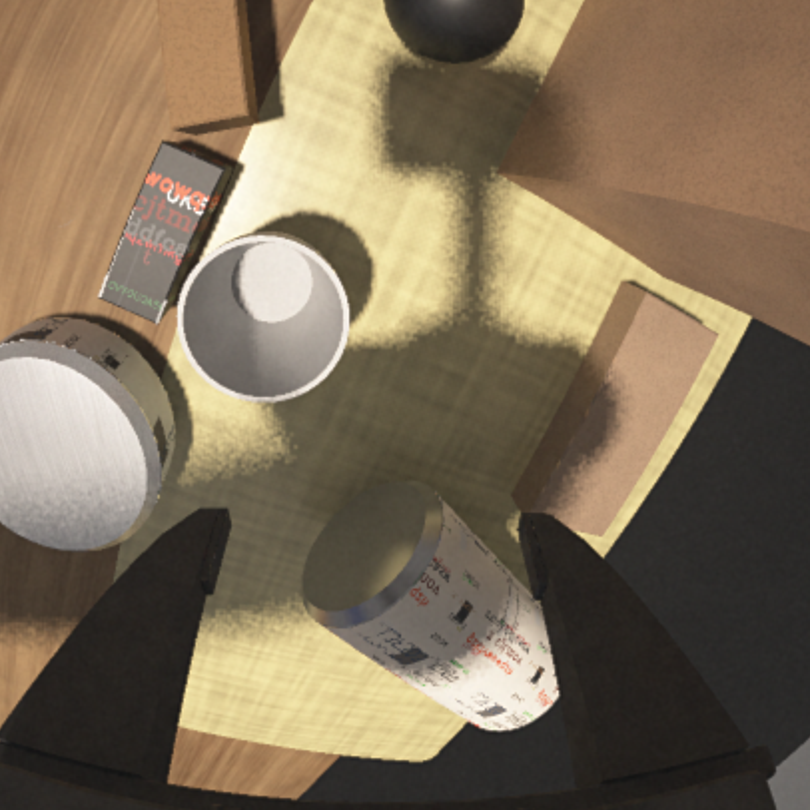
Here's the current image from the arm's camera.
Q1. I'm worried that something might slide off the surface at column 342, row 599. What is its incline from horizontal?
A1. 89°

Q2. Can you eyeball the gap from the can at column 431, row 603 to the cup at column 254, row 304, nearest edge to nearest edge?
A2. 6.5 centimetres

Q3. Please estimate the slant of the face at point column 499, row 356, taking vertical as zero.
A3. 90°

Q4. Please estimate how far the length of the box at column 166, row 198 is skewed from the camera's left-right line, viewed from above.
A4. 60°

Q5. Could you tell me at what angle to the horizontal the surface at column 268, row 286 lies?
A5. 0°

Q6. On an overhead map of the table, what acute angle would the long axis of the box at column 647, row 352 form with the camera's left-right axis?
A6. 67°

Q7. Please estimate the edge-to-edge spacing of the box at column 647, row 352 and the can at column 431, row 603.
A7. 2.0 centimetres

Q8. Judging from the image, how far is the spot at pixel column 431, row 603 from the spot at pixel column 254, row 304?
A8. 11.9 centimetres

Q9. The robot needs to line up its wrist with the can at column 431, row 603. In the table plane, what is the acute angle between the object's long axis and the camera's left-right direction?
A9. 53°

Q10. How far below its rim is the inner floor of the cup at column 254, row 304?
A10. 4.8 centimetres

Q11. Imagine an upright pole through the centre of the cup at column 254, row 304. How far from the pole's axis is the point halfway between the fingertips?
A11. 3.6 centimetres

